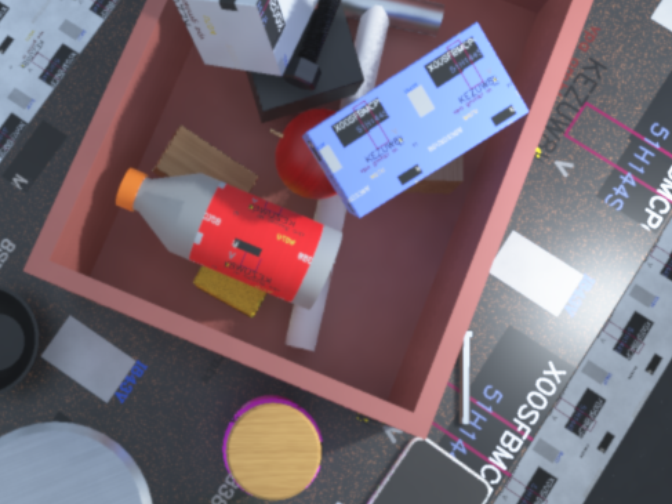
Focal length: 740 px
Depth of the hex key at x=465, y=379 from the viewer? 629 mm
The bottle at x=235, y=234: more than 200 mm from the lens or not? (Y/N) Y
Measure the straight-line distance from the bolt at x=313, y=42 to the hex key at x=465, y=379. 297 mm
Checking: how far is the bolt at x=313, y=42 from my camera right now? 562 mm
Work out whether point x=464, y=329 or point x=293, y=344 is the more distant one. point x=293, y=344
